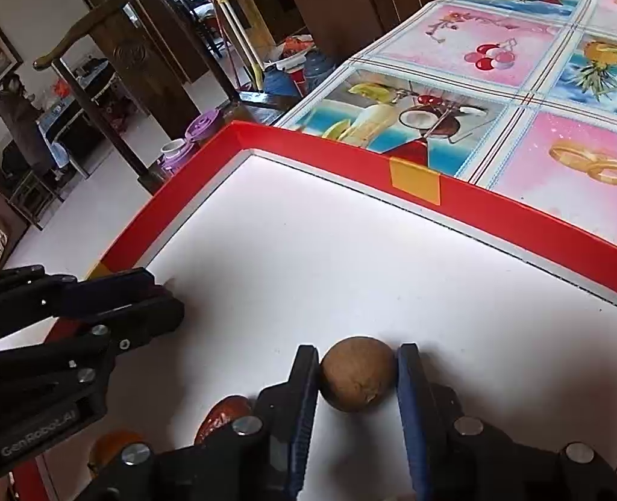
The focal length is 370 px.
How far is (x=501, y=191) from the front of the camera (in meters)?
0.160

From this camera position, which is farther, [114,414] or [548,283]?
[114,414]

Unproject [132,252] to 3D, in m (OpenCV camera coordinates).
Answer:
(-0.109, 0.000, 0.212)

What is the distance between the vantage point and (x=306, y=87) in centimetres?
153.8

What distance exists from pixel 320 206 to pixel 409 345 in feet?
0.310

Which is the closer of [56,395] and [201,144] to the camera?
[56,395]

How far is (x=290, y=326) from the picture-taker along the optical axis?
15.3 centimetres

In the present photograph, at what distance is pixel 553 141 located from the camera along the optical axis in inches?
6.43

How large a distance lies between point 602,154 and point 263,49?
2082 millimetres

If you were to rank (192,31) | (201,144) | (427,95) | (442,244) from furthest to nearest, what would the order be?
1. (192,31)
2. (201,144)
3. (427,95)
4. (442,244)

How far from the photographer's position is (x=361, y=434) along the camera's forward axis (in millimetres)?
116

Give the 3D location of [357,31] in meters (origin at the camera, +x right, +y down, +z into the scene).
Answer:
(0.171, -0.889, 1.308)

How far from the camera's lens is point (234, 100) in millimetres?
1089

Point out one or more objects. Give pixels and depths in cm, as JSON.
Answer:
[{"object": "brown round fruit", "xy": [358, 373], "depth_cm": 10.9}]

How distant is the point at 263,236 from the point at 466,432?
143 mm

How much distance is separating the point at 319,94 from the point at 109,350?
0.743 feet

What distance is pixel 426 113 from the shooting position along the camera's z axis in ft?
0.707

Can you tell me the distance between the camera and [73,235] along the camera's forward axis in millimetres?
2326
